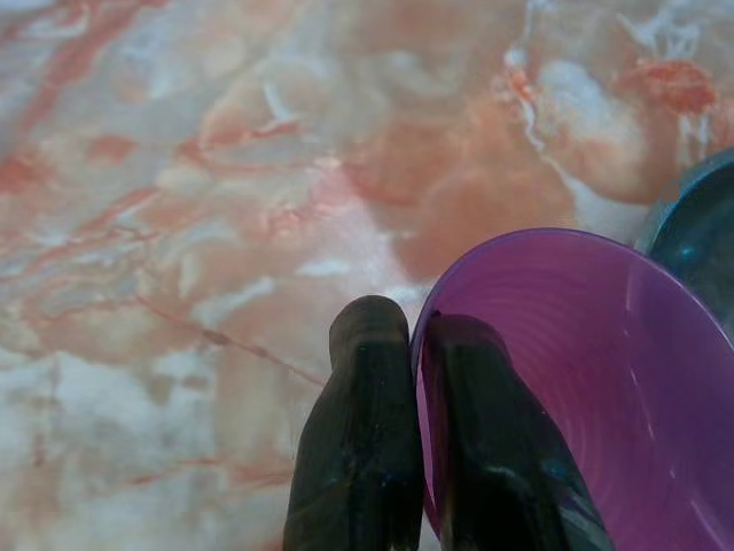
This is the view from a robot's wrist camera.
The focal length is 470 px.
Prompt: How far off is the spot at pixel <609, 223> from whoever took this picture?
Response: about 21.1 cm

Prompt: In terms of distance from the camera, by what margin does the spot at pixel <716, 239> exceed the pink cup at <574, 379>?
Response: about 6.6 cm

Prompt: How far is the spot at pixel <547, 394> from where the picture was taken?
Response: about 13.4 cm

Prompt: i need the depth for the spot at pixel <34, 490>
Response: about 17.7 cm

